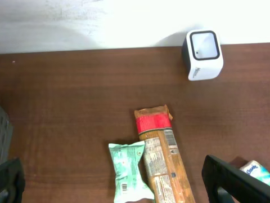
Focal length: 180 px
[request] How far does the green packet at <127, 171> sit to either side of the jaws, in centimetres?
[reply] 2.9 centimetres right, roughly.
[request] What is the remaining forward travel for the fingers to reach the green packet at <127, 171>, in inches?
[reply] The green packet at <127, 171> is 8.7 inches ahead.
